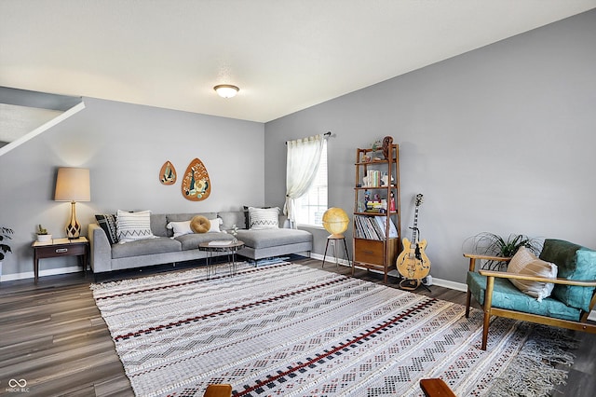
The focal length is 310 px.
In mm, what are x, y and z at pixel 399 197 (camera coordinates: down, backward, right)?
(-19, -4309, 1411)

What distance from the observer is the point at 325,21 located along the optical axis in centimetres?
286

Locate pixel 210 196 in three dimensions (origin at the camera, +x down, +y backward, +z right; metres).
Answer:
(-0.05, -6.20, -1.73)

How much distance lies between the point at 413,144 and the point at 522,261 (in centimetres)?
203

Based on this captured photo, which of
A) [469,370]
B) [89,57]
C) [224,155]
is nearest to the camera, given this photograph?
[469,370]

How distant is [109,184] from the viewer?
5.12m

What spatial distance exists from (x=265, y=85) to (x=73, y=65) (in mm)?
2356

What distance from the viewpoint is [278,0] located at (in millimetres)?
2521

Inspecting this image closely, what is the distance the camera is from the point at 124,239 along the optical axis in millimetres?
4641

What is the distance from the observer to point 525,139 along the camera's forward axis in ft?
10.5

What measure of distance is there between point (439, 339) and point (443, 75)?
9.95 feet

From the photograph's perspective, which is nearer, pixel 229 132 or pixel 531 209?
pixel 531 209

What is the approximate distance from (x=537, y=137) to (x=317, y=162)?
3171 mm

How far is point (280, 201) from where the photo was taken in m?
6.49

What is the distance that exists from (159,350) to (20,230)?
3661mm

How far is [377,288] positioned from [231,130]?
435 cm

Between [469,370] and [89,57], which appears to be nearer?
[469,370]

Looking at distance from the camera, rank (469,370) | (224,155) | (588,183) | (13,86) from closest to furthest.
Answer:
1. (469,370)
2. (588,183)
3. (13,86)
4. (224,155)

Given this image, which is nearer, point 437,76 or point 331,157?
point 437,76

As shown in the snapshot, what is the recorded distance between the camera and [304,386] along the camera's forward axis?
6.17ft

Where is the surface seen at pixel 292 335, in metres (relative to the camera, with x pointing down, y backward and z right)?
(1.12, -2.57, -0.04)

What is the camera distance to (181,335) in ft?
8.44

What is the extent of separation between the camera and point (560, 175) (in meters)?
2.97
